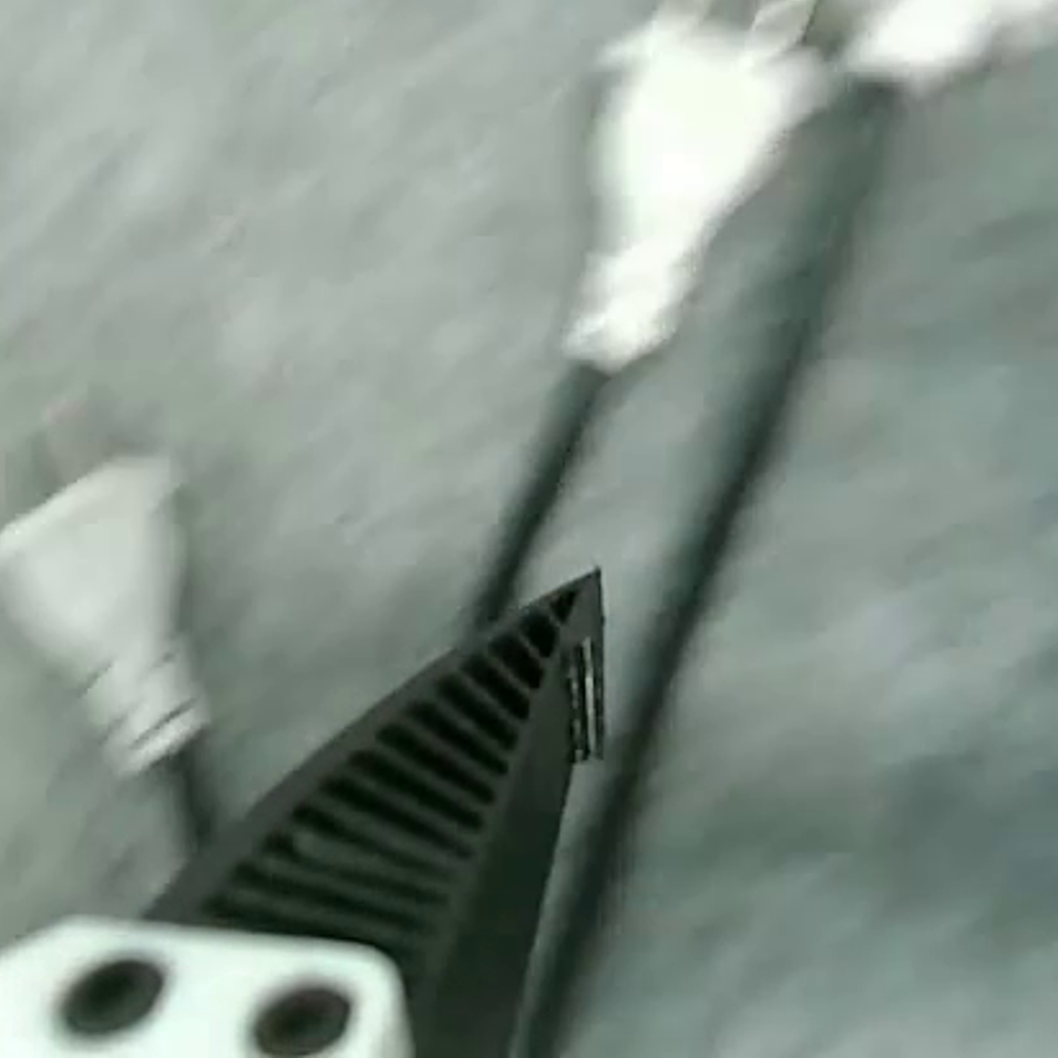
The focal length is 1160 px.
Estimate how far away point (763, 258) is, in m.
0.15
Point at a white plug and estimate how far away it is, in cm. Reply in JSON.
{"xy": [88, 568], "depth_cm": 16.9}
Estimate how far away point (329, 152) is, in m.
0.17
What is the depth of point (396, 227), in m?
0.16
